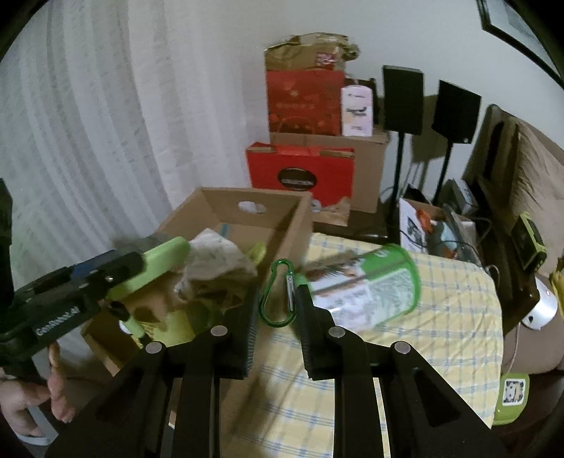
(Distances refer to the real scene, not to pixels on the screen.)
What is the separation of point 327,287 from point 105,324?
0.314 metres

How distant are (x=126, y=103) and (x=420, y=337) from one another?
587 mm

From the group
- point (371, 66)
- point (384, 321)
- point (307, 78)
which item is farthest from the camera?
point (371, 66)

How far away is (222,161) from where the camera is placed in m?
0.485

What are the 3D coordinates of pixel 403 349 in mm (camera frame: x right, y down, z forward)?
(46, 43, 61)

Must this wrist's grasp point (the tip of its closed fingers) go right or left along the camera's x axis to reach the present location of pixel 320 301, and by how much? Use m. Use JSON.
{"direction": "right", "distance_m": 0.042}

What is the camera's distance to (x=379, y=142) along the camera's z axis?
21.19 inches

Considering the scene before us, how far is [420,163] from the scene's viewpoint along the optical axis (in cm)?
84.4

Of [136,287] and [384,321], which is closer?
[136,287]

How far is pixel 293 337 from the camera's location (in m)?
0.267

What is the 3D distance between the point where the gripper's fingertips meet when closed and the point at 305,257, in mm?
246

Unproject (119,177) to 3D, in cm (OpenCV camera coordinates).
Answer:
(-30.4, -10.8, 32.6)

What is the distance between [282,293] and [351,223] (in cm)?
50.8

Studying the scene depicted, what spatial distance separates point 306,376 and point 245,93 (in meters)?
0.660

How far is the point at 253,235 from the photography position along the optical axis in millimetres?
422

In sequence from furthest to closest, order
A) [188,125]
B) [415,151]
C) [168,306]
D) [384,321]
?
[415,151], [188,125], [168,306], [384,321]

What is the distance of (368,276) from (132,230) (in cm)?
47.7

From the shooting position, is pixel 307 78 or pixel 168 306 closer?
pixel 168 306

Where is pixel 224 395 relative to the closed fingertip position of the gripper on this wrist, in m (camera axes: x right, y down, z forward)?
(-0.046, 0.103, 0.014)

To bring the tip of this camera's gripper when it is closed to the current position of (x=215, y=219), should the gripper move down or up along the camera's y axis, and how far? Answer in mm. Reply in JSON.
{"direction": "up", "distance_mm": 67}

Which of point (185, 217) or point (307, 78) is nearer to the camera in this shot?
point (185, 217)

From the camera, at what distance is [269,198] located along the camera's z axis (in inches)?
14.84

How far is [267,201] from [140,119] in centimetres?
28.2

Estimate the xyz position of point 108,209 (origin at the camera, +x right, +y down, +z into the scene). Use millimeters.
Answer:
(-349, -50, 347)

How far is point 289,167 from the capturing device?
0.597 m

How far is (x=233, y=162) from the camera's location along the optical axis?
49.8 centimetres

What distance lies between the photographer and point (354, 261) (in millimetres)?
237
